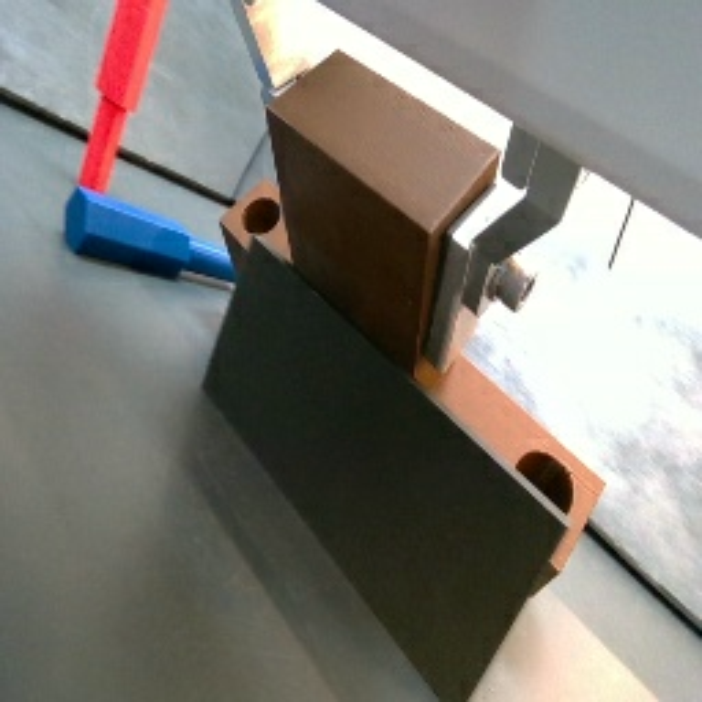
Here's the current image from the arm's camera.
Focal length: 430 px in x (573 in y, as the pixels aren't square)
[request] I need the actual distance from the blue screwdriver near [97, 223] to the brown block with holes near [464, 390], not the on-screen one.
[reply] Best guess: 16.8 cm.
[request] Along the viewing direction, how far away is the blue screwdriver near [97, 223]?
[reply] Close to 19.0 cm.
